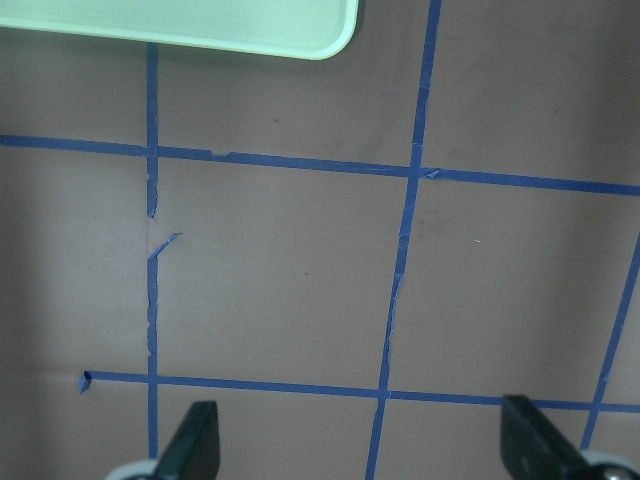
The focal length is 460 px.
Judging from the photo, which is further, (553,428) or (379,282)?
(379,282)

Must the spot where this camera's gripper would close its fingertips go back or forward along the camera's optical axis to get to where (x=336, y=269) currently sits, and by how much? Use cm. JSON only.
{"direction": "forward", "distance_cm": 29.8}

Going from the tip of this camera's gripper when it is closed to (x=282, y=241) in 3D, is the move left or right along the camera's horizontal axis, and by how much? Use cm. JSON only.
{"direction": "left", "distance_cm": 5.0}

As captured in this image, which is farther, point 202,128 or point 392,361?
point 392,361

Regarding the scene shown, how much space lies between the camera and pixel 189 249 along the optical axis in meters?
0.45

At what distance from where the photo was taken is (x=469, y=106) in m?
0.42

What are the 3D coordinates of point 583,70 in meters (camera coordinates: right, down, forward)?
(0.234, -0.153, 0.413)

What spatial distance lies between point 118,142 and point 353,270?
24.9 cm

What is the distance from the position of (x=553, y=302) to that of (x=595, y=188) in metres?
0.12

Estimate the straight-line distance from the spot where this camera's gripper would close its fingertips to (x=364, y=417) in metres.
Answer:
0.37

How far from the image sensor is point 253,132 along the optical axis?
42.2cm

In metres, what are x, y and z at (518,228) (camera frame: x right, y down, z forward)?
(0.191, -0.013, 0.450)

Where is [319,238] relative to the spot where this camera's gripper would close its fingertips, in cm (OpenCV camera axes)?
(-1.4, -6.1, 28.9)

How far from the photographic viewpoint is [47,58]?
401mm

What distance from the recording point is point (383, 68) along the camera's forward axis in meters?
0.41

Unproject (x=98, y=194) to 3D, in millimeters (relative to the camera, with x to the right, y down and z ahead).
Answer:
(-208, -44, 434)

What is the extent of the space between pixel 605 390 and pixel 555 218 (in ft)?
0.68

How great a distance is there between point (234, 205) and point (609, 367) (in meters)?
0.43

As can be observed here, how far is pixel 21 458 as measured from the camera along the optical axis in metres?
0.51

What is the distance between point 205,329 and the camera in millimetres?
473

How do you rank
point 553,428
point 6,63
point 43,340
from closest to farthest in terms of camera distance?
point 553,428, point 6,63, point 43,340

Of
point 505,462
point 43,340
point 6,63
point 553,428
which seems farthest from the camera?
point 43,340

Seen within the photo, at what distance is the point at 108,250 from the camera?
1.471ft

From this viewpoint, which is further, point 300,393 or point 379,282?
point 300,393

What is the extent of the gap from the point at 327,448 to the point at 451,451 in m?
0.14

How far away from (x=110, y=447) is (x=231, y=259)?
26.0cm

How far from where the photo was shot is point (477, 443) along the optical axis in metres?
0.52
